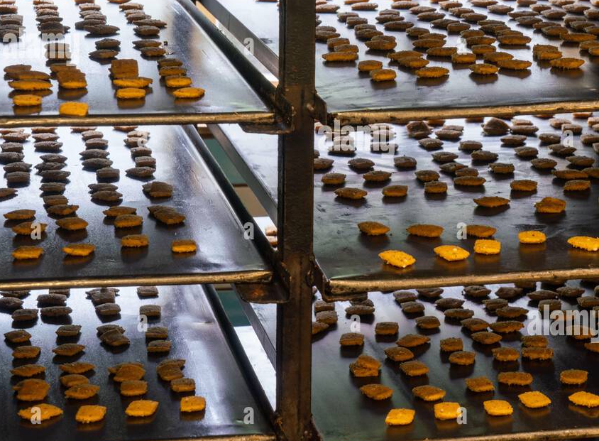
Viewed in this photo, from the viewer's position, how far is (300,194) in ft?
9.03

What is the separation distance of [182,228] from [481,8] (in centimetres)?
148

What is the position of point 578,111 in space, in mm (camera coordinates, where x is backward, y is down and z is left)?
(-2630, -243, -622)

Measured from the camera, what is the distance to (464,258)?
9.13 ft

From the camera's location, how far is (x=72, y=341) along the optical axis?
3327 millimetres

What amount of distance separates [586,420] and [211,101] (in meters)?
1.16

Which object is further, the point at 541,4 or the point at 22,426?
the point at 541,4

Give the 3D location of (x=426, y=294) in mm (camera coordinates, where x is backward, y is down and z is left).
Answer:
(-3615, 224, -384)

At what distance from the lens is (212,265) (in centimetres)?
278

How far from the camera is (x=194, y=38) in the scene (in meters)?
3.57

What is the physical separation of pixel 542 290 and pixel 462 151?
49 centimetres

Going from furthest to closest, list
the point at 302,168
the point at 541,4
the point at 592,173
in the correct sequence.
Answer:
the point at 541,4, the point at 592,173, the point at 302,168

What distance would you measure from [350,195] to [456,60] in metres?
0.46

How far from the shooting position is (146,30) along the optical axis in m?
3.62

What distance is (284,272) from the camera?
2777mm

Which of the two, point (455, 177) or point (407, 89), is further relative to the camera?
point (455, 177)

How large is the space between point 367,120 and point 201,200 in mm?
851

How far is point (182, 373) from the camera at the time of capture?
3.07 meters

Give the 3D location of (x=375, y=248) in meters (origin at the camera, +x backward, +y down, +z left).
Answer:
(-2.89, 0.07, -0.18)

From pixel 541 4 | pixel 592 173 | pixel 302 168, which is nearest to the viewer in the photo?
pixel 302 168

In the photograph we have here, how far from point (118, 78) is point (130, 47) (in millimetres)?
540

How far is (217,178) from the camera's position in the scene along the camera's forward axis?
3.49 meters
